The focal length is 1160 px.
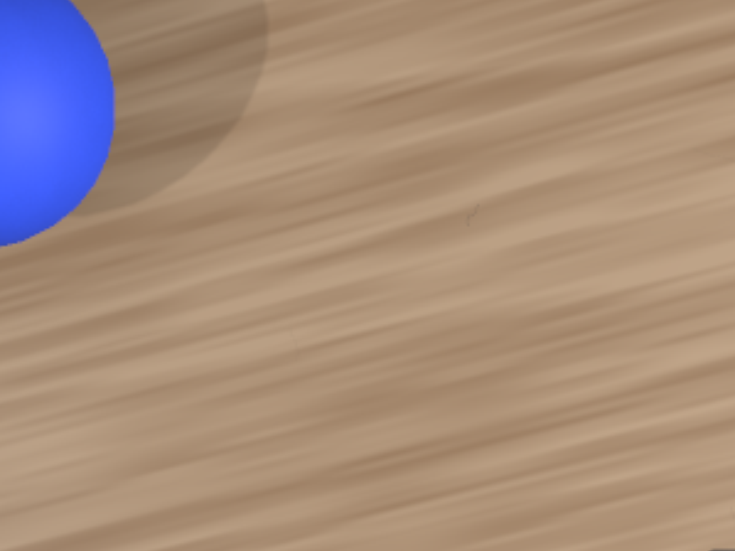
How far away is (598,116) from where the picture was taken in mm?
302

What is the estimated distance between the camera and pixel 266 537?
0.971ft

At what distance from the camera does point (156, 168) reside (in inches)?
11.91

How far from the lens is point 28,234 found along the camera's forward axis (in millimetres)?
268

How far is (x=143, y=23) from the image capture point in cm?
30.5
